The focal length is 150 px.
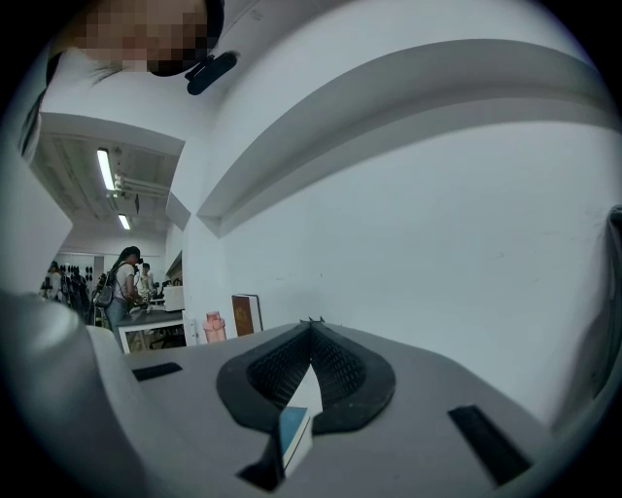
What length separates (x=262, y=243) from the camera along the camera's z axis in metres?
0.57

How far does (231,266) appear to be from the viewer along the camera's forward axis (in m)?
0.74

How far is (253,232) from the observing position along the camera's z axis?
622 mm

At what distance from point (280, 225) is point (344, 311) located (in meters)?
0.36

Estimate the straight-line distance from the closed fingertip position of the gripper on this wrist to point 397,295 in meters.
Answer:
0.28

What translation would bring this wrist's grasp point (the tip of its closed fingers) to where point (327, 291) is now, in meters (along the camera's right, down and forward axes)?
(0.051, 0.066, 0.291)

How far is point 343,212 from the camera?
0.38 meters

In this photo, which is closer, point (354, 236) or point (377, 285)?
point (377, 285)

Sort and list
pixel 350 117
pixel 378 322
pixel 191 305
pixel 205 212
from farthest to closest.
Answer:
pixel 205 212 → pixel 191 305 → pixel 350 117 → pixel 378 322

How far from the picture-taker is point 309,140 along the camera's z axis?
0.43 meters

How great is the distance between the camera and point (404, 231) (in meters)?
0.29

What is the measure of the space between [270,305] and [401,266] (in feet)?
1.52

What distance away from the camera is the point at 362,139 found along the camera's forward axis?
1.149ft

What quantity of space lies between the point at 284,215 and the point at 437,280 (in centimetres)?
48.2

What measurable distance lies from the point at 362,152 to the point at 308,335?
0.44 metres

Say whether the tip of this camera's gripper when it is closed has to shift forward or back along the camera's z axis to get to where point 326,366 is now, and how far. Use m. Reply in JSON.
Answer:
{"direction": "back", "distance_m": 0.028}

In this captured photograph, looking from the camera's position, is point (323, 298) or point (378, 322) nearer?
point (378, 322)

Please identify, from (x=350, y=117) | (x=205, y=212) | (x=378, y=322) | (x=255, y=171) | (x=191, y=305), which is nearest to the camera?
(x=378, y=322)

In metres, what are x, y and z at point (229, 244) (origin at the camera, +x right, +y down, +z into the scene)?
(-0.455, -0.022, 0.761)

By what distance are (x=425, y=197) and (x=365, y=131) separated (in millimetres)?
256

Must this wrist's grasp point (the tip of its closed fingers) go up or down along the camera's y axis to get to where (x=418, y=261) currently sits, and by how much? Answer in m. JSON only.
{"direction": "up", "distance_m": 0.026}

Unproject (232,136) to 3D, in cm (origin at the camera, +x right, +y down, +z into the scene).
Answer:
(-35.8, -51.0, 52.8)

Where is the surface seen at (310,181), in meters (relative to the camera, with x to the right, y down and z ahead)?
(-0.002, -0.217, 0.450)

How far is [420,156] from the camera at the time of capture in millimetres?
267

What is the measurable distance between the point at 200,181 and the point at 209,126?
0.60 m

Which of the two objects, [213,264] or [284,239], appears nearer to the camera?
[284,239]

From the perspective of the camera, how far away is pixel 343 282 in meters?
0.37
